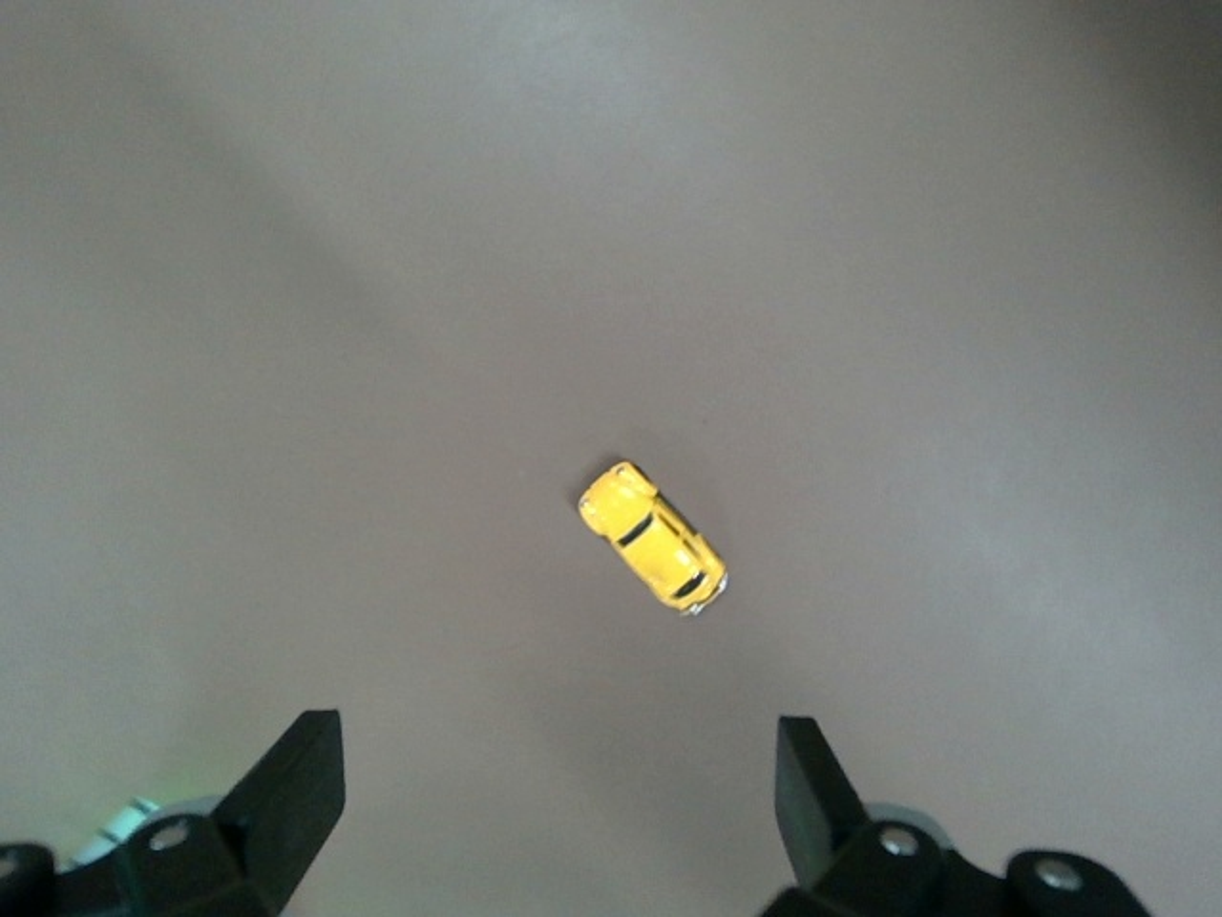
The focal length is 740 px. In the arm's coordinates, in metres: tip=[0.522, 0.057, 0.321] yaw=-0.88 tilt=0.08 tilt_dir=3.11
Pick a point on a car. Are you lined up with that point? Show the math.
Car: pixel (652, 535)
Where the gripper would land: (620, 468)
Error right in the picture ≈ 0.021 m
Error up in the picture ≈ -0.039 m
Picture right, in the arm's axes = (cos(yaw), sin(yaw)) = (cos(-0.88), sin(-0.88)) = (0.637, -0.771)
Picture up, in the arm's axes = (-sin(yaw), cos(yaw)) = (0.771, 0.637)
Move = error right * picture right + error up * picture up = 0.021 * (0.637, -0.771) + (-0.039) * (0.771, 0.637) = (-0.017, -0.041) m
New position = tip + move = (0.522, 0.057) + (-0.017, -0.041) = (0.505, 0.016) m
Distance to move = sqrt((-0.017)^2 + (-0.041)^2) = 0.044 m
Lined up (within 0.02 m)? 0.044 >= 0.02, so no
